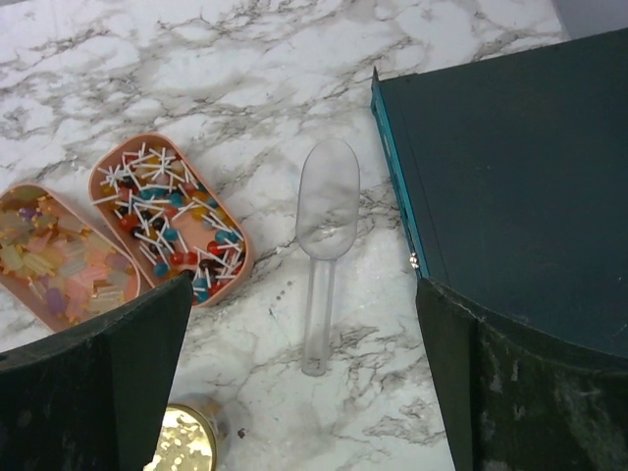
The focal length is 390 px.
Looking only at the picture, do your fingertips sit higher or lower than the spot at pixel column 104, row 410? higher
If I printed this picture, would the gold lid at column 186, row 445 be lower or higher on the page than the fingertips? lower
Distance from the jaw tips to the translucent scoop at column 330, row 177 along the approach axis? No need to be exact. roughly 24 centimeters
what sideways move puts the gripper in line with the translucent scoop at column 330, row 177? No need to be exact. 2 centimeters to the right
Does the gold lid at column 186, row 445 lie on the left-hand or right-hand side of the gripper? left
